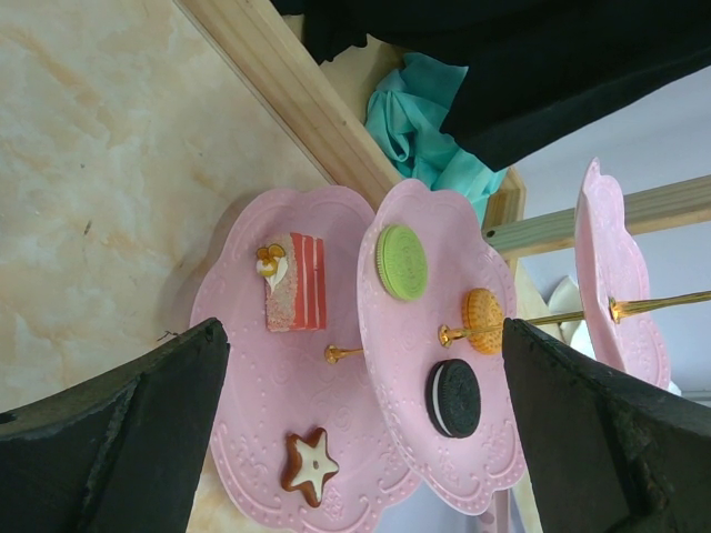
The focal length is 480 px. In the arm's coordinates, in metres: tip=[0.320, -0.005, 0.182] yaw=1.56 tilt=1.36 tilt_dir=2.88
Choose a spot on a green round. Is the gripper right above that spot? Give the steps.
Green round: at (399, 250)
Going straight down, the gripper lands at: (121, 376)
Offset right in the image ≈ 0.095 m
Offset up in the image ≈ 0.073 m
Image right, in the arm's axes = (cos(yaw), sin(yaw)) = (cos(1.56), sin(1.56)) = (0.011, 1.000)
Image up, in the arm's axes = (-sin(yaw), cos(yaw)) = (-1.000, 0.011)
Move = offset right · image right + offset up · image up = 0.095 · (0.011, 1.000) + 0.073 · (-1.000, 0.011) = (-0.072, 0.096) m
Target = tip + move = (0.320, -0.005) + (-0.072, 0.096) = (0.248, 0.091) m
Distance to move = √((-0.072)² + 0.096²) = 0.120 m
Lined up (within 0.02 m)? 0.120 ≥ 0.02, so no
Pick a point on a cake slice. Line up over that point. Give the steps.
Cake slice: at (291, 258)
Going straight down, the gripper lands at: (121, 376)
Offset right in the image ≈ 0.081 m
Offset up in the image ≈ 0.085 m
Image right, in the arm's axes = (cos(yaw), sin(yaw)) = (cos(1.56), sin(1.56)) = (0.011, 1.000)
Image up, in the arm's axes = (-sin(yaw), cos(yaw)) = (-1.000, 0.011)
Move = offset right · image right + offset up · image up = 0.081 · (0.011, 1.000) + 0.085 · (-1.000, 0.011) = (-0.084, 0.082) m
Target = tip + move = (0.320, -0.005) + (-0.084, 0.082) = (0.236, 0.077) m
Distance to move = √((-0.084)² + 0.082²) = 0.117 m
Lined up before moving (within 0.02 m)? 0.117 ≥ 0.02, so no
